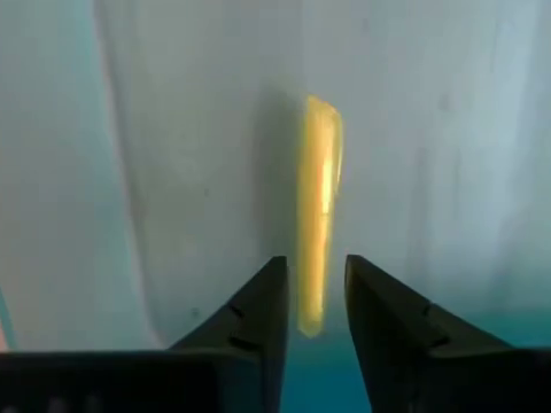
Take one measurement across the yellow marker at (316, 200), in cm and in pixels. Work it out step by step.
Physical size ≈ 9.0 cm
Edge pixels: (308, 336), (322, 102)
Apparent size = sqrt((322 - 308)^2 + (336 - 102)^2) = 234 px
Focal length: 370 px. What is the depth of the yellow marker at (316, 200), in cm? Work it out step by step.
Distance = focal length * physical size / apparent size = 370 * 9.0 / 234 = 14.2 cm
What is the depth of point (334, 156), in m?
0.127
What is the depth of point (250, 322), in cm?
6.7
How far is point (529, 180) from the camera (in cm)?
15.6
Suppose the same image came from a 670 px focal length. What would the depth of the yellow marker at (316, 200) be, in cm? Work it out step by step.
Distance = focal length * physical size / apparent size = 670 * 9.0 / 234 = 25.8 cm
